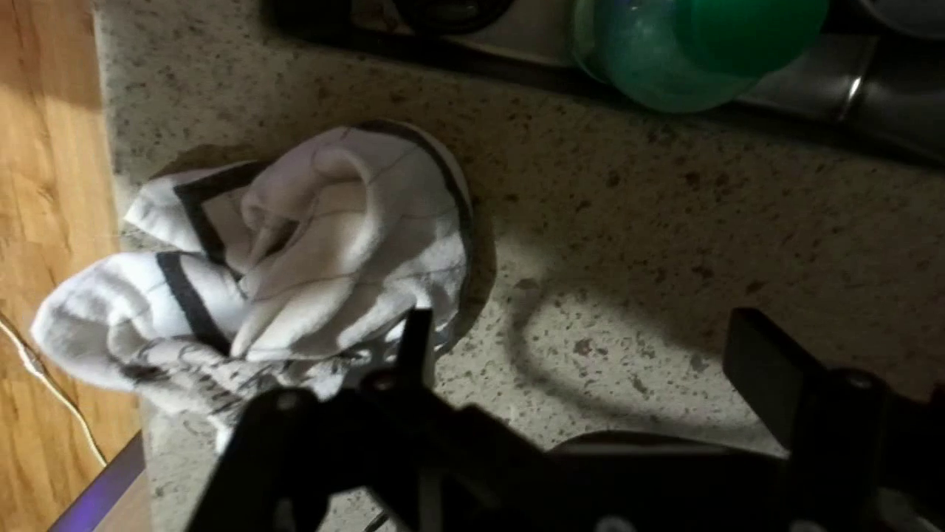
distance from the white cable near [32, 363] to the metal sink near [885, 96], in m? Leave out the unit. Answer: 2.014
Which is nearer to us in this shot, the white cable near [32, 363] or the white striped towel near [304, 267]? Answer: white striped towel
